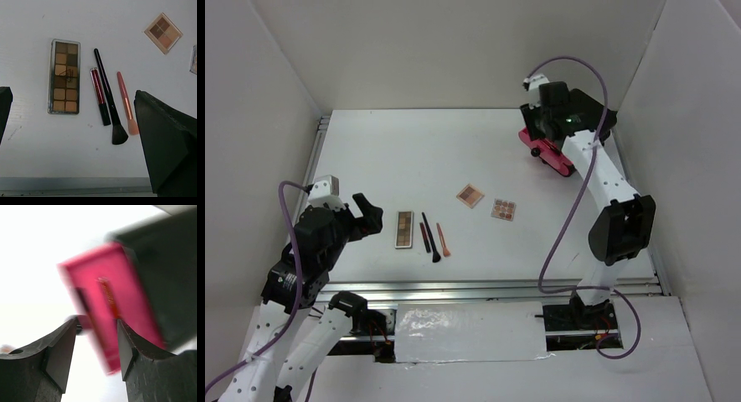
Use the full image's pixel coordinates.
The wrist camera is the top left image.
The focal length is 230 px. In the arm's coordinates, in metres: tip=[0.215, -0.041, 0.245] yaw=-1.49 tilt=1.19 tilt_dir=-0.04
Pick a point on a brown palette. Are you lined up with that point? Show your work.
Brown palette: pixel (64, 76)
Going straight down, the gripper lands at: (31, 118)
Offset right in the image ≈ 0.051 m
Offset up in the image ≈ 0.073 m
Image right, in the arm's axes = (cos(yaw), sin(yaw)) = (cos(-1.49), sin(-1.49)) = (0.081, -0.997)
Image up, in the arm's axes = (-sin(yaw), cos(yaw)) = (0.997, 0.081)
Move = offset right × image right + offset up × image up = 0.051 × (0.081, -0.997) + 0.073 × (0.997, 0.081) = (0.077, -0.045) m
New position = tip + move = (0.215, -0.041) + (0.077, -0.045) = (0.292, -0.086) m
Distance to move = √(0.077² + (-0.045)²) = 0.089 m
Lined up (within 0.02 m)? 0.089 ≥ 0.02, so no
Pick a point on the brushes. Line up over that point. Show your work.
Brushes: pixel (109, 98)
Going straight down, the gripper lands at: (31, 118)
Offset right in the image ≈ 0.134 m
Offset up in the image ≈ 0.040 m
Image right, in the arm's axes = (cos(yaw), sin(yaw)) = (cos(-1.49), sin(-1.49)) = (0.081, -0.997)
Image up, in the arm's axes = (-sin(yaw), cos(yaw)) = (0.997, 0.081)
Move = offset right × image right + offset up × image up = 0.134 × (0.081, -0.997) + 0.040 × (0.997, 0.081) = (0.051, -0.130) m
New position = tip + move = (0.215, -0.041) + (0.051, -0.130) = (0.266, -0.171) m
Distance to move = √(0.051² + (-0.130)²) = 0.140 m
Lined up to begin with (within 0.02 m)? 0.140 ≥ 0.02, so no
